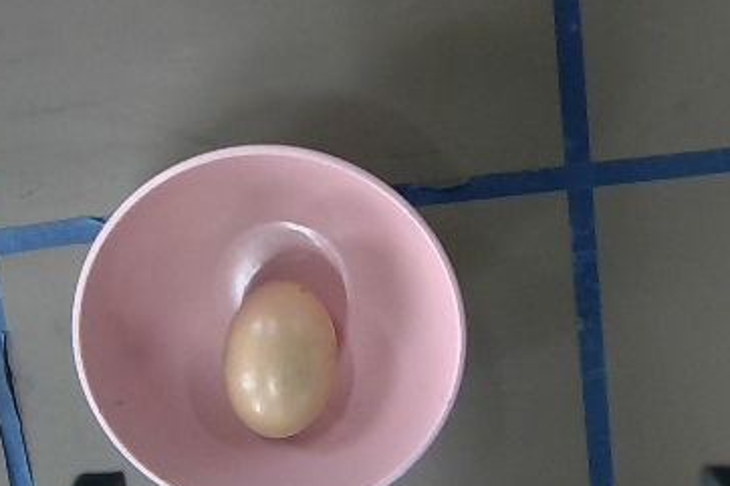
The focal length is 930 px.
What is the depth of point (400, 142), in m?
0.359
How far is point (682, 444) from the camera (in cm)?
37.9
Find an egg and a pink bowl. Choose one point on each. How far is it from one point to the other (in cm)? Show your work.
Egg: at (281, 343), depth ≈ 34.1 cm
Pink bowl: at (236, 218), depth ≈ 35.2 cm
Offset across the image ≈ 4.8 cm
Depth offset = 35.2 - 34.1 = 1.1 cm
Distance = √(offset across the image² + depth offset²) = √(4.8² + 1.1²) = 4.9 cm
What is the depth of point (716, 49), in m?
0.349
